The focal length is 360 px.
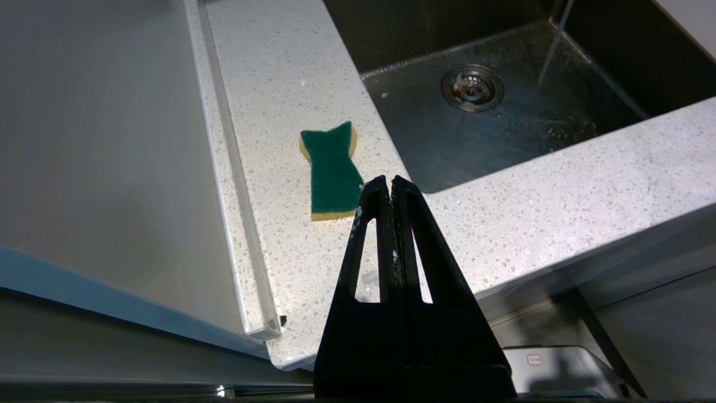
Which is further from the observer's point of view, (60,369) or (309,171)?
(309,171)

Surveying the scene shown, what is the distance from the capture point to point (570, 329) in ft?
3.368

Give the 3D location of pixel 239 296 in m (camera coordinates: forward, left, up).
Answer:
(0.270, 0.089, -0.068)

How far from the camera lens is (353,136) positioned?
1.227 ft

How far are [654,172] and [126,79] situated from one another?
0.453 m

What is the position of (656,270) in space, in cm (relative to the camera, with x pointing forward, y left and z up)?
(72.3, -59.6, -13.0)

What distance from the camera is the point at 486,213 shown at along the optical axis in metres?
0.339

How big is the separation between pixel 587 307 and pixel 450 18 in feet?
2.894

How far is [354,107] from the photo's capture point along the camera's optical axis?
409 mm

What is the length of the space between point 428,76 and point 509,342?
2.517 ft

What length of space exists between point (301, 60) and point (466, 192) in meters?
0.260

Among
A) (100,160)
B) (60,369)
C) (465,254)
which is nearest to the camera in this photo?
(60,369)

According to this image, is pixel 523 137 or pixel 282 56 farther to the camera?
pixel 523 137

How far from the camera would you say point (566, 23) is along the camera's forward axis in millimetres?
732

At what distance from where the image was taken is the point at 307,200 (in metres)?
0.355

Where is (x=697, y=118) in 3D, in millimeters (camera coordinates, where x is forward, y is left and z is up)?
(387, -362, 94)

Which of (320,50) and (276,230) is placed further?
(320,50)

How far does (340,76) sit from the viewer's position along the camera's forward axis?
432 millimetres

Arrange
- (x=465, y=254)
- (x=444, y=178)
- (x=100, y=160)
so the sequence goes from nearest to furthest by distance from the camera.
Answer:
(x=100, y=160) < (x=465, y=254) < (x=444, y=178)

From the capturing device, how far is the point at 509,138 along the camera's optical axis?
637 millimetres

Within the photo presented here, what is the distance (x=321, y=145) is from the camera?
360 millimetres

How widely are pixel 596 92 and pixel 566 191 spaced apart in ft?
1.486

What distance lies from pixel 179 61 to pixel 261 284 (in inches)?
8.56
